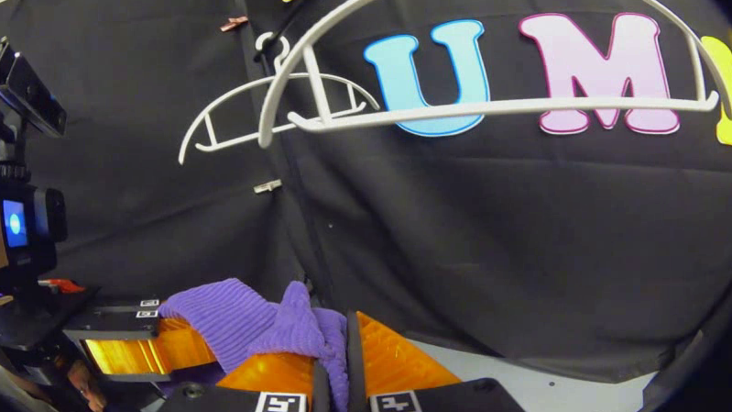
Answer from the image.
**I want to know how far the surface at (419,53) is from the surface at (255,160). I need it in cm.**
approximately 57.7 cm

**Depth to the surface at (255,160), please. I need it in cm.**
approximately 82.8 cm

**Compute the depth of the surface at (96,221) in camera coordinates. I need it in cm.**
approximately 48.2 cm

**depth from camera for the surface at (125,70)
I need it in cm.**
approximately 49.4 cm

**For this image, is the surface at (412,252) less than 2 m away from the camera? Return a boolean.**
true

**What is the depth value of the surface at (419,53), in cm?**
approximately 57.3 cm

